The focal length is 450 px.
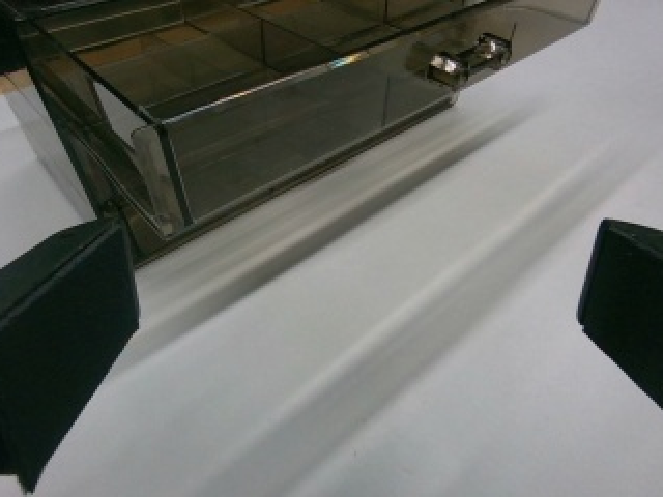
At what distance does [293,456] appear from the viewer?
0.139 meters

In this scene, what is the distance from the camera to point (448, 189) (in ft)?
0.790

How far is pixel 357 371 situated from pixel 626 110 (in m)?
0.277

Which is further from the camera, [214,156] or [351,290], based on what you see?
[351,290]

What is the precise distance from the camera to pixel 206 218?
12.0cm

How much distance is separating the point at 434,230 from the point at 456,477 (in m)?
0.113

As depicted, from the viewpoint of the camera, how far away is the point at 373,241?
0.693ft

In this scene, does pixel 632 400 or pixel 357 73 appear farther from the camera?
pixel 632 400

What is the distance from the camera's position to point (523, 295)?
0.186 metres

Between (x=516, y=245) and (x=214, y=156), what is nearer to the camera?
(x=214, y=156)

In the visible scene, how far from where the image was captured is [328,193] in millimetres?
239

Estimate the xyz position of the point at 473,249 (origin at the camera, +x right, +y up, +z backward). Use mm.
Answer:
(65, 0, -207)

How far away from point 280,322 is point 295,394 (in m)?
0.032

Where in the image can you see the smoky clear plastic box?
(282, 125)

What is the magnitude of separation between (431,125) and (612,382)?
18.8 centimetres

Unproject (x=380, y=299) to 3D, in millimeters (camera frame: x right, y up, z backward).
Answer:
(20, -21, -186)

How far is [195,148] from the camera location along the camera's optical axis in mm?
105

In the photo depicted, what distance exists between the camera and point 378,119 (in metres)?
0.145
